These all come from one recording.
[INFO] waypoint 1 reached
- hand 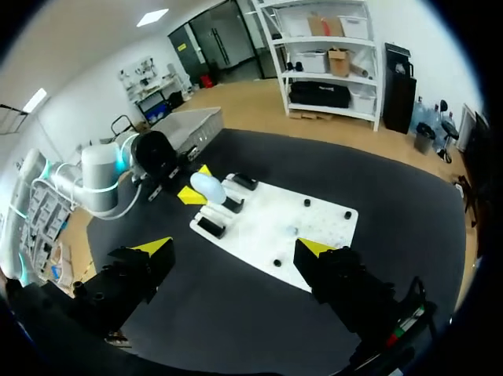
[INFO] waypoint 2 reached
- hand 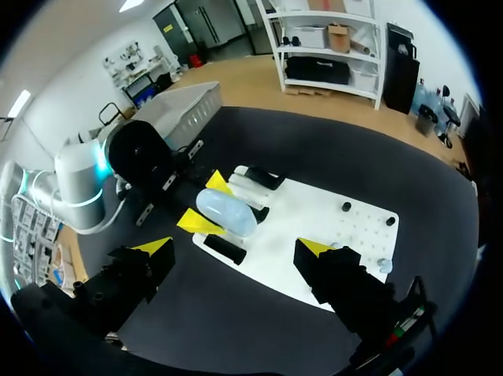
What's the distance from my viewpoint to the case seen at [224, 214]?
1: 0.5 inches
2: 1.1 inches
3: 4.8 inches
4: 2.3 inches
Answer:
3
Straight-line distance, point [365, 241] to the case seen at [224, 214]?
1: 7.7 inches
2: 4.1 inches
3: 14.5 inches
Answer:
1
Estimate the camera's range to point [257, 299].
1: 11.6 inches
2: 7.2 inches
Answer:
2
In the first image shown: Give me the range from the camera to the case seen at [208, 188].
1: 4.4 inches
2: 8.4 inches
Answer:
2
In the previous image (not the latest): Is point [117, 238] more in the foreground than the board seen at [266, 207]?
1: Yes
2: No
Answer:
2
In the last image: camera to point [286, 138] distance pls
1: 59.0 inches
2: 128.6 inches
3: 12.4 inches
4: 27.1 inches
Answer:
3
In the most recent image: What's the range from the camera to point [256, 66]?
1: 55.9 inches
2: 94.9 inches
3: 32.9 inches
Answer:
2
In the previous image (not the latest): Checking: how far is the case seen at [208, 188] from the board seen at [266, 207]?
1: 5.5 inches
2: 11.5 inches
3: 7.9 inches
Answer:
1
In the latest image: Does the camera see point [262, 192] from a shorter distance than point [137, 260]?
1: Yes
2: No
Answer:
2
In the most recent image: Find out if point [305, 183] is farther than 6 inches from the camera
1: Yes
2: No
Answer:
1
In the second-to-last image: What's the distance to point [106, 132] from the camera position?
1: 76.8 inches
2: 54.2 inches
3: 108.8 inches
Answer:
3
